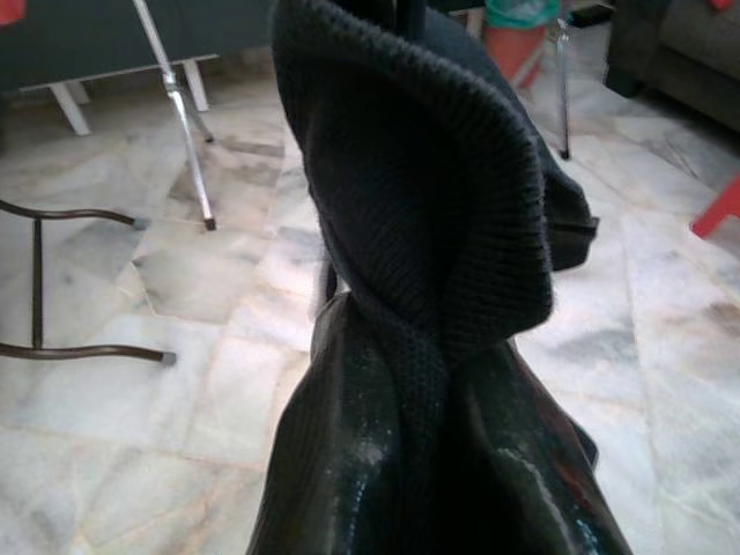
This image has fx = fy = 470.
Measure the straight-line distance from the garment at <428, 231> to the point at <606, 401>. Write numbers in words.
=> Ninety-eight centimetres
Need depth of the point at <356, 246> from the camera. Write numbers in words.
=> Seven centimetres
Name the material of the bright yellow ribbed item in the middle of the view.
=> The ribbed item is black, and looks like knitted fabric
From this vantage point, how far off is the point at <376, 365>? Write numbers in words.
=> Six centimetres
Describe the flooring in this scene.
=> Pale, marble-patterned tiles
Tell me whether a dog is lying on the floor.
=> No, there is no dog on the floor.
